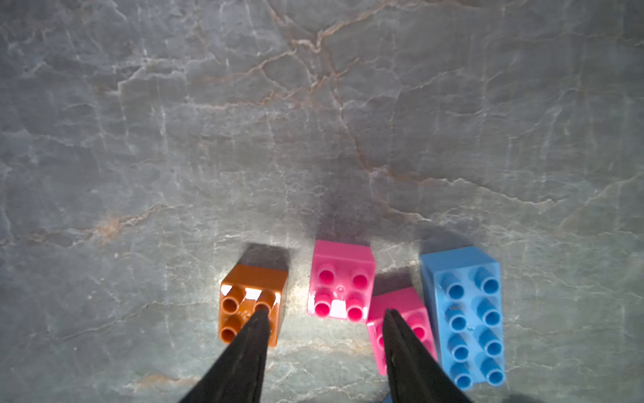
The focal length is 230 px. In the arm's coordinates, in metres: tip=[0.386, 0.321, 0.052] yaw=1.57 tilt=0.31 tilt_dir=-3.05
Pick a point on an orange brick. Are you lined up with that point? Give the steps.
Orange brick: at (254, 277)
Going straight down, the gripper lands at: (326, 303)
Offset right in the picture ≈ -0.038 m
Offset up in the picture ≈ 0.005 m
Picture right, in the arm's axes = (cos(yaw), sin(yaw)) = (cos(1.57), sin(1.57)) = (0.001, 1.000)
Picture up, in the arm's axes = (-sin(yaw), cos(yaw)) = (-1.000, 0.001)
Move = offset right × picture right + offset up × picture up = -0.038 × (0.001, 1.000) + 0.005 × (-1.000, 0.001) = (-0.005, -0.038) m
Goal = tip + move = (0.386, 0.321) + (-0.005, -0.038) = (0.381, 0.283) m
Distance to move = √((-0.005)² + (-0.038)²) = 0.038 m
Lined up (within 0.02 m)? 0.038 ≥ 0.02, so no
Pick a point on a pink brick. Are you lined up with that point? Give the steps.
Pink brick: at (343, 258)
Going straight down, the gripper lands at: (326, 303)
Offset right in the picture ≈ 0.009 m
Offset up in the picture ≈ 0.020 m
Picture right, in the arm's axes = (cos(yaw), sin(yaw)) = (cos(1.57), sin(1.57)) = (0.001, 1.000)
Picture up, in the arm's axes = (-sin(yaw), cos(yaw)) = (-1.000, 0.001)
Move = offset right × picture right + offset up × picture up = 0.009 × (0.001, 1.000) + 0.020 × (-1.000, 0.001) = (-0.020, 0.009) m
Goal = tip + move = (0.386, 0.321) + (-0.020, 0.009) = (0.366, 0.330) m
Distance to move = √((-0.020)² + 0.009²) = 0.022 m
Lined up (within 0.02 m)? 0.022 ≥ 0.02, so no
